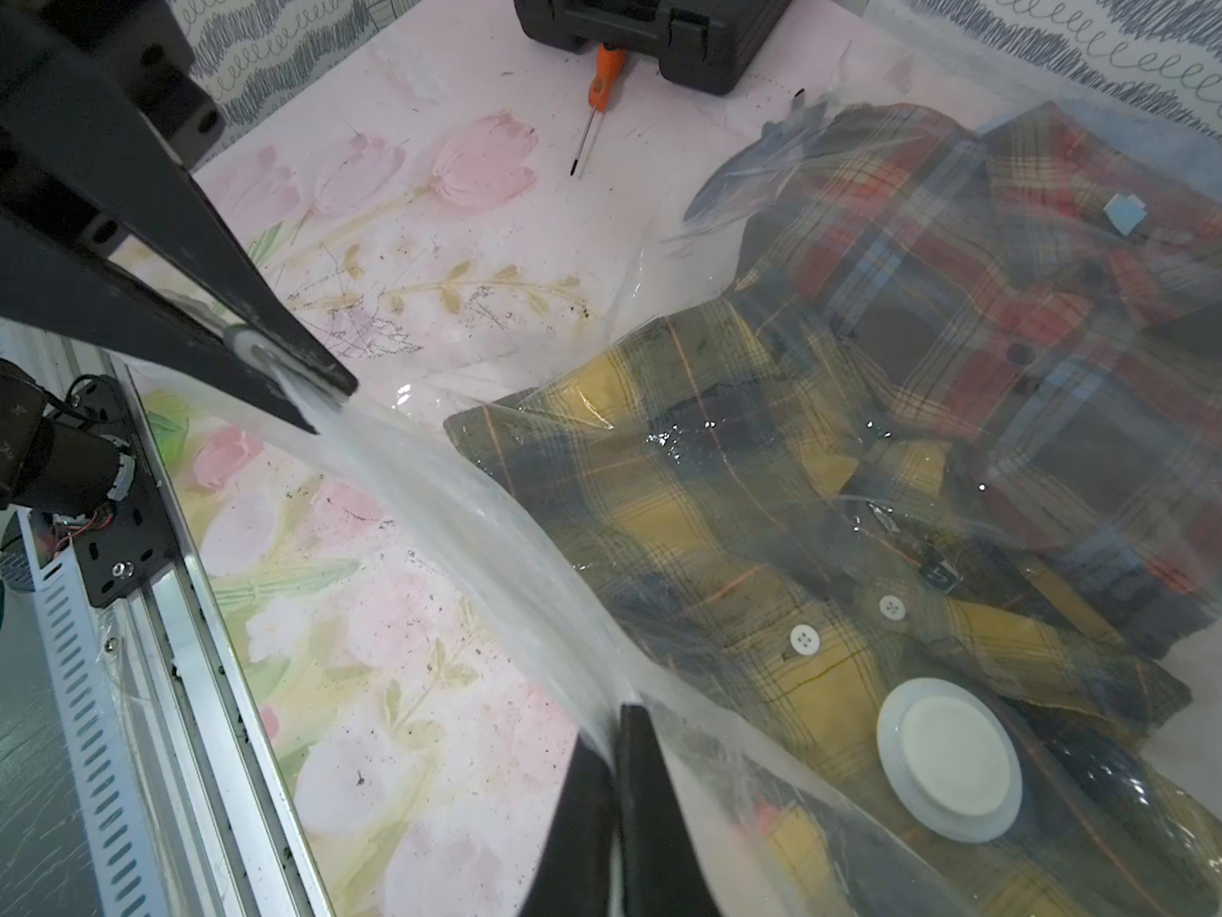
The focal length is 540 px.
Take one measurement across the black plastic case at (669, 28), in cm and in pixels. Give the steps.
Real size ~ 23.2 cm
Endpoints: (522, 28), (771, 28)
Apparent size = 771 - 522 = 249 px
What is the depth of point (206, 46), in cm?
54.5
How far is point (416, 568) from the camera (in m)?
0.39
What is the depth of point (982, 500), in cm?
29.0
